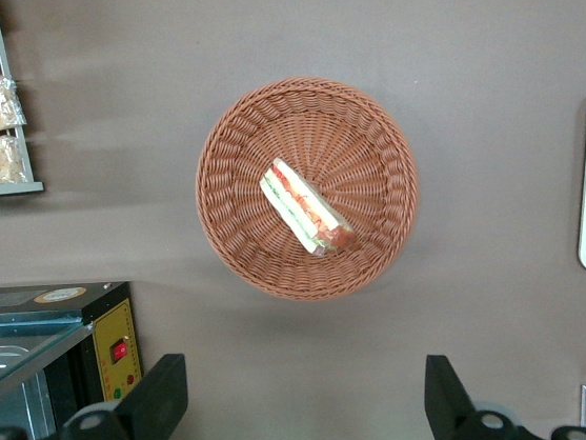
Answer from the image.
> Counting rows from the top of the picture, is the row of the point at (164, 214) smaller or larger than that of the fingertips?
Smaller
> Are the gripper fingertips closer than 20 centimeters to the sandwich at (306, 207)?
No
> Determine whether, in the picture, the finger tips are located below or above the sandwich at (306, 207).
Below
